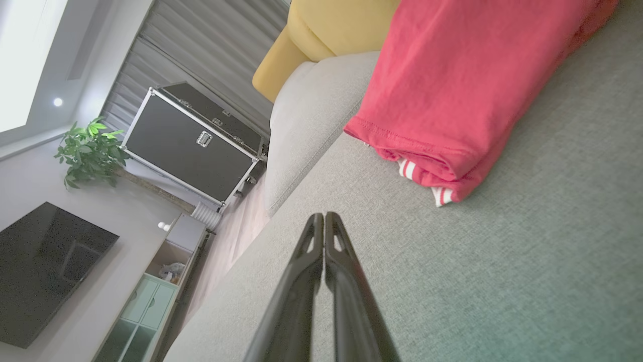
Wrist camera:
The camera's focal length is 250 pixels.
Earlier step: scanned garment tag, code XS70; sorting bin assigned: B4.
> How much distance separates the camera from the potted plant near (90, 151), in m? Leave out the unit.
2.6
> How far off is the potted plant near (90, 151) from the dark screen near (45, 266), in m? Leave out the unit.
1.3
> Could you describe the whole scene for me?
A gripper points over a light grey sofa where a folded red garment with red-and-white striped trim is lying, with a yellow cushion or seat part behind it. The view is tilted, and in the background there is a large black case with metal edges, a leafy green plant, a dark screen on the wall and a pale green cabinet. Grey curtains hang at the back of the room.
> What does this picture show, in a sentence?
It shows a tilted view of a living room, with a gripper reaching over a grey sofa that has a folded red garment on it.
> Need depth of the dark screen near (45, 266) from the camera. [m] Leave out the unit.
1.9
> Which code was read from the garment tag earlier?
The garment tag code was XS70.
